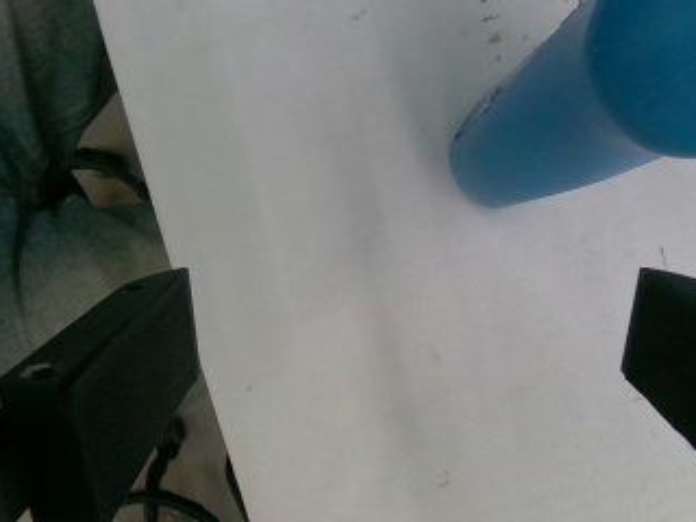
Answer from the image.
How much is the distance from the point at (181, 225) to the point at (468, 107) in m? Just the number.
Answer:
0.152
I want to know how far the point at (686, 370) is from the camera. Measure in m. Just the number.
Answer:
0.080
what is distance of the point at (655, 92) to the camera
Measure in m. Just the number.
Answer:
0.085
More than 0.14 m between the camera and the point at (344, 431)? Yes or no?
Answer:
yes
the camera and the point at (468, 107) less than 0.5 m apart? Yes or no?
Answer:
yes
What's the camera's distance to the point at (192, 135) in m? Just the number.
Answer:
0.234
